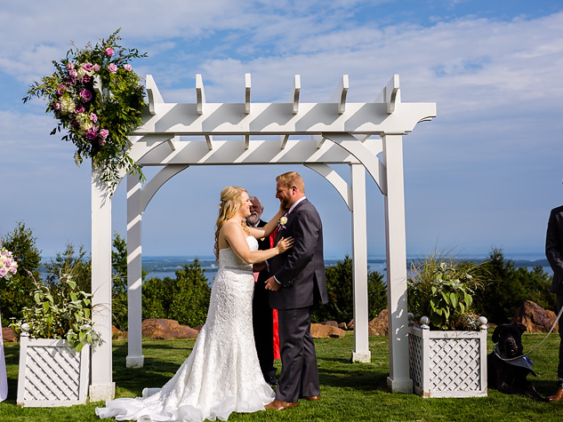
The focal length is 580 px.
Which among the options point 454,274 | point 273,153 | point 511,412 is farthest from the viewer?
point 273,153

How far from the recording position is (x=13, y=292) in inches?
418

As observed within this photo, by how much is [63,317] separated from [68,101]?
2029 millimetres

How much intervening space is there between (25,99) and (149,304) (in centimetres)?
720

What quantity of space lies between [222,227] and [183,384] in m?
1.40

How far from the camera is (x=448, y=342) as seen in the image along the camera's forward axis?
5.60 metres

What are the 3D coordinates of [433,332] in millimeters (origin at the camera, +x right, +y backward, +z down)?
(1462, -5578, 1171)

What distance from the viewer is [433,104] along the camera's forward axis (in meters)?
6.04

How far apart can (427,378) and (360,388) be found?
78 cm

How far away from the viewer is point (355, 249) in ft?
25.6

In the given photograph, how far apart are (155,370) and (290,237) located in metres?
3.28

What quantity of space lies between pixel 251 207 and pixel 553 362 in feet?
14.1

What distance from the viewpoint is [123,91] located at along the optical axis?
5.51 m

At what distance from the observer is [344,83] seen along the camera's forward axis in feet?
18.2

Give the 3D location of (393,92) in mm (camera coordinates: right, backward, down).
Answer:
(1117, -5780, -1179)

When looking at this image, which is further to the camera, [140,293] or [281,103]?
[140,293]

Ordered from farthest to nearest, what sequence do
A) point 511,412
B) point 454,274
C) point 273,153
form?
point 273,153
point 454,274
point 511,412

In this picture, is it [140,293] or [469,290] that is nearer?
[469,290]

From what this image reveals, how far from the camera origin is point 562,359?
5385mm

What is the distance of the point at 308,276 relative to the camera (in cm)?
520

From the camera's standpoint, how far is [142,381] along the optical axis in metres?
6.57

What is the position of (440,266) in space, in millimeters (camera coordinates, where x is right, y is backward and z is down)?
(1628, -5935, 573)

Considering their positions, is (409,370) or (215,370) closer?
(215,370)
